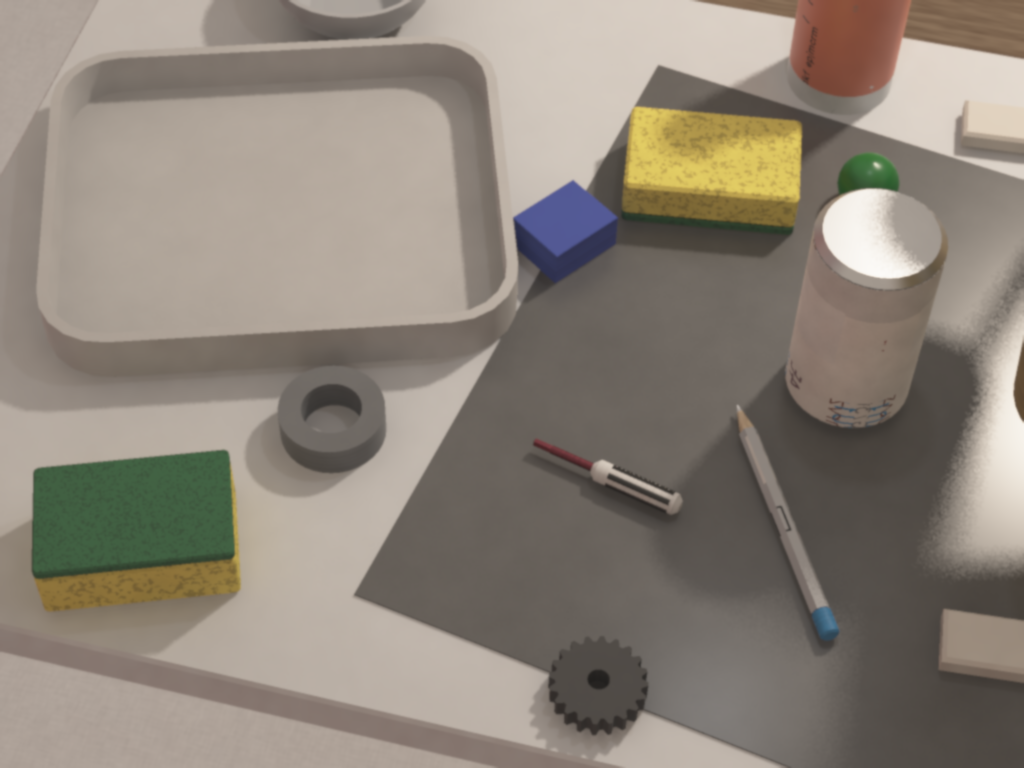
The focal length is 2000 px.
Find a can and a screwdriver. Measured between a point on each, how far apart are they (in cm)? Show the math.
Can: at (864, 306), depth ≈ 97.6 cm
Screwdriver: at (621, 480), depth ≈ 102.3 cm
Gap in the image plane ≈ 14.5 cm
Depth gap = 102.3 - 97.6 = 4.7 cm
Total distance = sqrt(gap in the image plane^2 + depth gap^2) = sqrt(14.5^2 + 4.7^2) = 15.2 cm
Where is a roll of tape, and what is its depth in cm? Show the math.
Location: (338, 444)
Edge pixels: (279, 422), (385, 416)
Size in pixels = sqrt((385 - 279)^2 + (422 - 416)^2) = 106 px
Actual size ≈ 5.5 cm
Distance = focal length * actual size / size in pixels = 2000 * 5.5 / 106 = 103.8 cm
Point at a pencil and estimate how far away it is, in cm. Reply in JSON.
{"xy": [787, 530], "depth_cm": 100.9}
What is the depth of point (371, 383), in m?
1.051
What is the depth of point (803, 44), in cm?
118.0
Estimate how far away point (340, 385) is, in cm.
105.1
